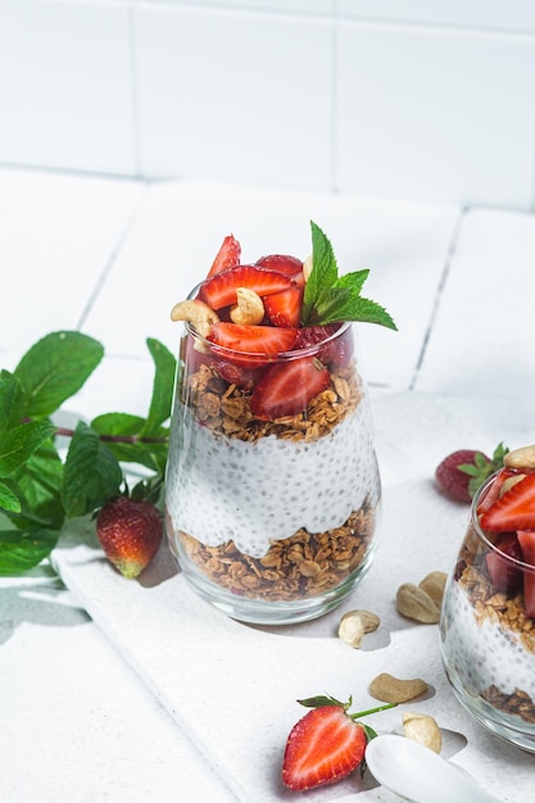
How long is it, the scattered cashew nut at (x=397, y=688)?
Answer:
0.8 inches.
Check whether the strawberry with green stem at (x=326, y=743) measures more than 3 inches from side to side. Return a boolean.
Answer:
false
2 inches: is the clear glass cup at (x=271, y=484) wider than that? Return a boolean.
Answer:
true
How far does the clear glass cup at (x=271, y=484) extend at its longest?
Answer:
I make the clear glass cup at (x=271, y=484) about 5.0 inches.
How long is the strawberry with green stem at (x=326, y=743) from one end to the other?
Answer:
I'd guess 1.8 inches.
